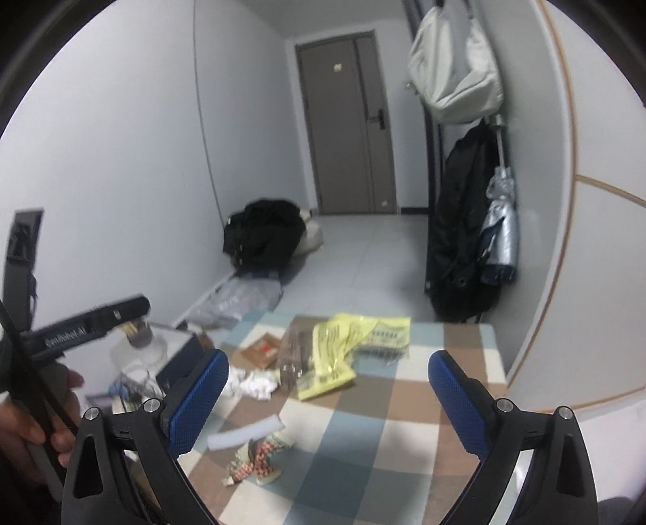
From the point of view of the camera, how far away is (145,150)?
76.3 centimetres

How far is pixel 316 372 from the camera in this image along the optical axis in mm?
300

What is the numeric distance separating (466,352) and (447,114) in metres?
0.412

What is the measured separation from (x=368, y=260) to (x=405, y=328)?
122.5 cm

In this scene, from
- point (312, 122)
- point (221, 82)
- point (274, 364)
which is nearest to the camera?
point (274, 364)

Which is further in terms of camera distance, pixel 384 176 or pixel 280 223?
pixel 384 176

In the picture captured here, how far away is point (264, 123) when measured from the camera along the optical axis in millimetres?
1622

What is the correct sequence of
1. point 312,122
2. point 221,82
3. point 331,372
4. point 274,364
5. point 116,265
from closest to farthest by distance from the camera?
point 331,372 < point 274,364 < point 116,265 < point 221,82 < point 312,122

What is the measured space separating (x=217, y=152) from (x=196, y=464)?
1490 millimetres

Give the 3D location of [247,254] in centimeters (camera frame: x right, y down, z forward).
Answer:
(-40.3, -12.5, 117.1)

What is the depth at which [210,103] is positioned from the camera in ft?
3.480

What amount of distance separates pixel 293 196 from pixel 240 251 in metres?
1.268

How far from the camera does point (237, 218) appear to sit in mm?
1288

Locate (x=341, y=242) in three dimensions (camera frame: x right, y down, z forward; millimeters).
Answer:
(87, -285, 1871)

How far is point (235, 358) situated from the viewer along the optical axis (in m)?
0.360

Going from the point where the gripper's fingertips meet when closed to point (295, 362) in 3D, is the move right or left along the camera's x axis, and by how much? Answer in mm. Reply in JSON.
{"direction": "left", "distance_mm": 46}

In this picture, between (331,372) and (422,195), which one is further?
(422,195)

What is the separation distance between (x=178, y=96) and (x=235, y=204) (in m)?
0.787

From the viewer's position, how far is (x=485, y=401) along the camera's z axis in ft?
0.212

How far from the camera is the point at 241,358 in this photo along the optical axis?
0.360 meters

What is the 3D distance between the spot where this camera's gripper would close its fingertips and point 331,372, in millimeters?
175

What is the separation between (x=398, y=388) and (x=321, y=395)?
96mm

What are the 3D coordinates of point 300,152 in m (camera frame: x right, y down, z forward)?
(-0.292, -1.291, 2.285)

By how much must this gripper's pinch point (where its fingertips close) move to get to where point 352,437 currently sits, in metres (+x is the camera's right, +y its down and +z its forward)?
(0.024, 0.136, 0.105)

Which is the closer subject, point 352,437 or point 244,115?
point 352,437

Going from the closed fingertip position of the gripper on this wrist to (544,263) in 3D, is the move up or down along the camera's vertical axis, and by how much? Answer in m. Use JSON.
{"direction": "up", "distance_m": 0.063}

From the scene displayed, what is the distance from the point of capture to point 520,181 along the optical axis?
1.080 feet
